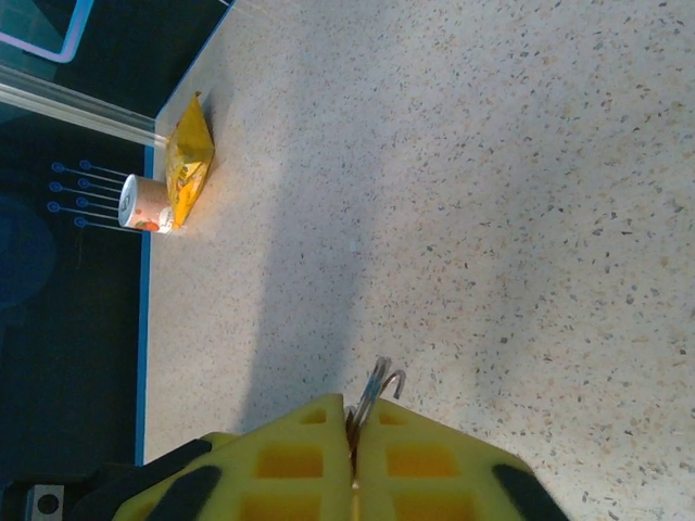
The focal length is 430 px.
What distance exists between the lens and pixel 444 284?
25.9 cm

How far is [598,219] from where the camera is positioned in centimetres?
20.0

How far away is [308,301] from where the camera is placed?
1.168 ft

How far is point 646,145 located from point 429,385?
0.548ft

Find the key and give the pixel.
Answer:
[377,385]

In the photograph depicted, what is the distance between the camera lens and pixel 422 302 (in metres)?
0.269

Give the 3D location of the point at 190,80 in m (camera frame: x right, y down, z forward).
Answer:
(-0.247, -0.287, 0.658)

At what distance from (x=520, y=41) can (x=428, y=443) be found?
0.249 metres

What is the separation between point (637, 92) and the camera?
0.194 m

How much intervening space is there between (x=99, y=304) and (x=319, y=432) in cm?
72.9

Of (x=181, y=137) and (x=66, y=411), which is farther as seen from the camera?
(x=66, y=411)

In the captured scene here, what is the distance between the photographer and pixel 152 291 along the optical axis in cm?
65.1

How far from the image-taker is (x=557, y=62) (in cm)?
22.5

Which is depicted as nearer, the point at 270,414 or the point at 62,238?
the point at 270,414

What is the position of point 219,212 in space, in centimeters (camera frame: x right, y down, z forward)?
(-15.5, -6.3, 50.9)

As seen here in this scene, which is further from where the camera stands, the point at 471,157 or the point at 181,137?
the point at 181,137

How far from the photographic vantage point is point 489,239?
241 mm

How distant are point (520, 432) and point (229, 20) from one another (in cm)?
60.7
